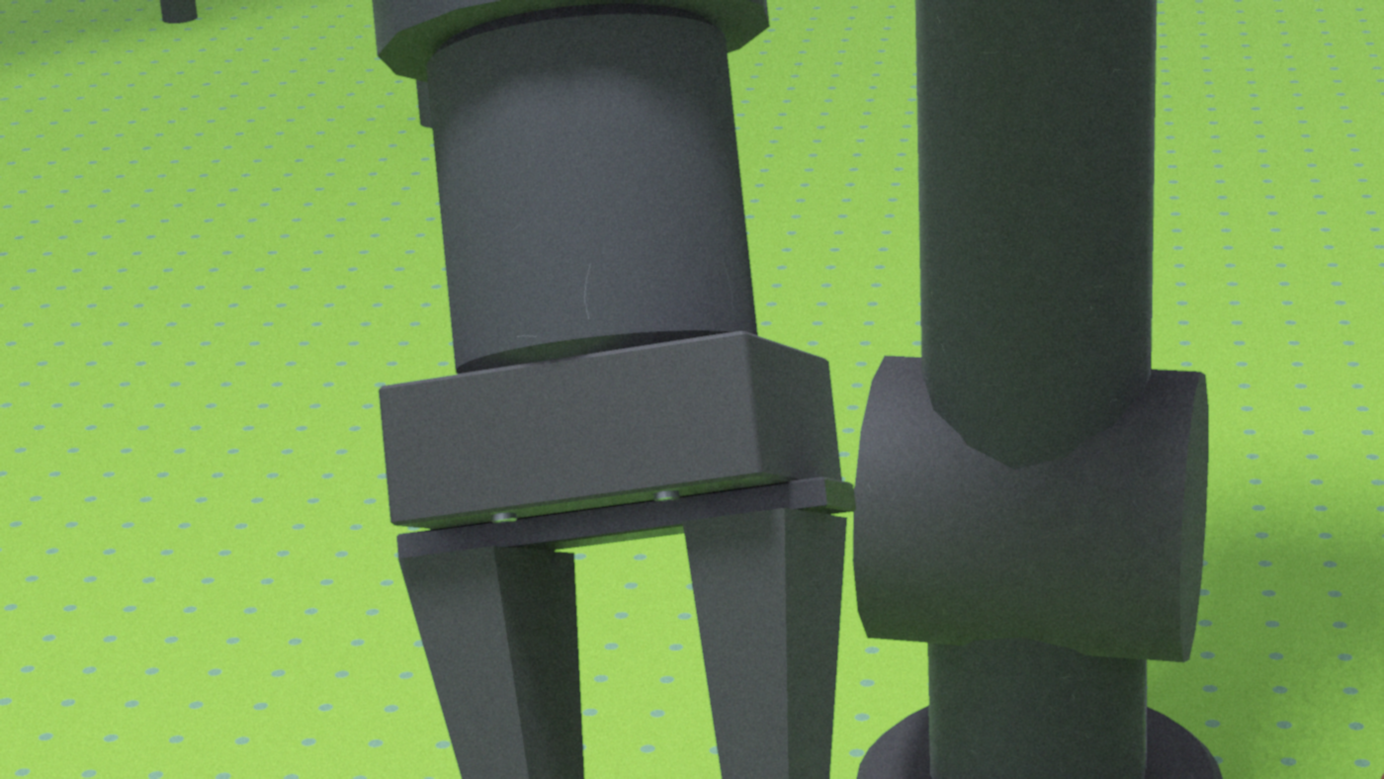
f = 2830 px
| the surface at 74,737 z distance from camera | 120 centimetres |
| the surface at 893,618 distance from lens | 101 centimetres |
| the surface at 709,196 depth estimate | 56 centimetres |
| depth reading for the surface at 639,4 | 56 centimetres |
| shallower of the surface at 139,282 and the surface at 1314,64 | the surface at 139,282 |
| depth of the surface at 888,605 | 100 centimetres |
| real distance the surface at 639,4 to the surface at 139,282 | 119 centimetres |
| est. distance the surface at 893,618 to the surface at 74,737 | 39 centimetres |
